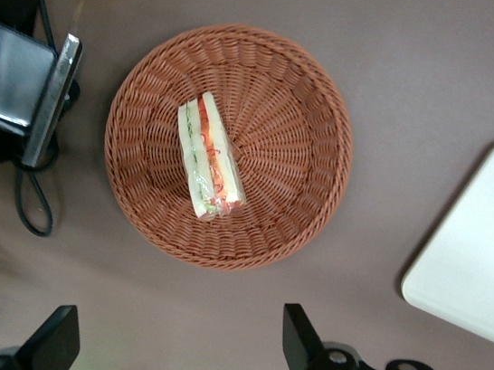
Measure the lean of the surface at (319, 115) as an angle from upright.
about 28°
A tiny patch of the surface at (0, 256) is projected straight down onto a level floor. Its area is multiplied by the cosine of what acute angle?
about 0°
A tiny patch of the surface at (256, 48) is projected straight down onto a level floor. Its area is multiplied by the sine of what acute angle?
about 30°
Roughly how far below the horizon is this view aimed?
about 75°
